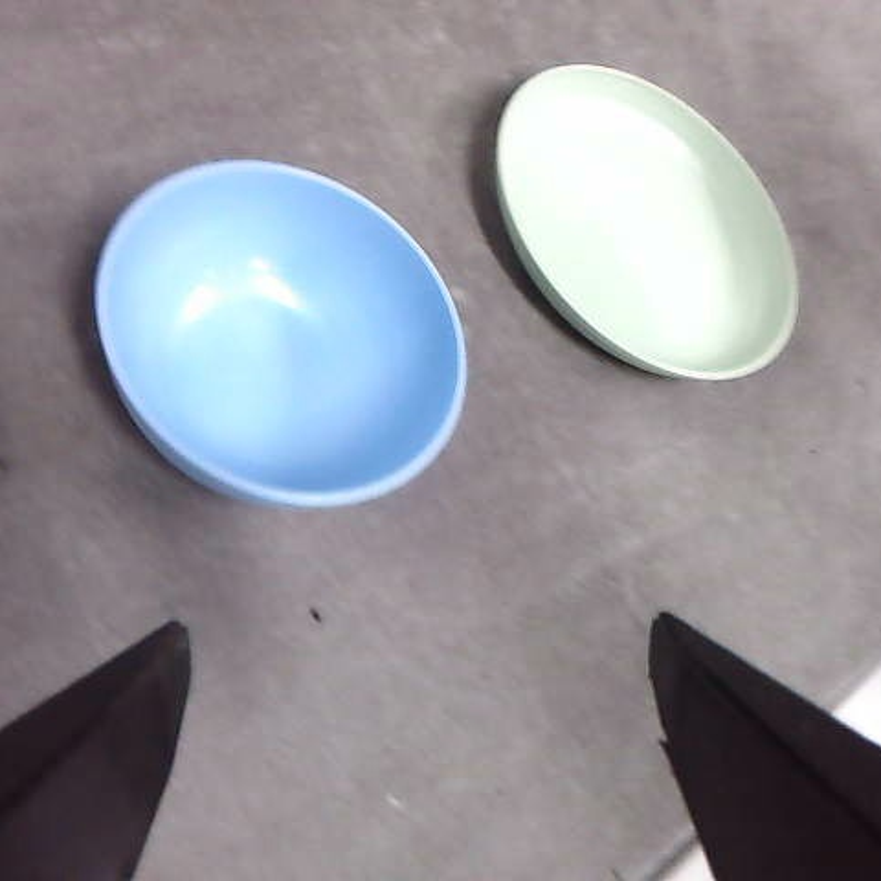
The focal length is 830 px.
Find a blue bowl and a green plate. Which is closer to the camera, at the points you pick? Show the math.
Blue bowl: at (281, 331), depth ≈ 35.3 cm
Green plate: at (648, 230), depth ≈ 49.3 cm
Depths: 35.3 < 49.3
Closer: blue bowl
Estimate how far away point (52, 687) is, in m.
0.277
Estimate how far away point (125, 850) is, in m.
0.102
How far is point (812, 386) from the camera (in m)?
0.509
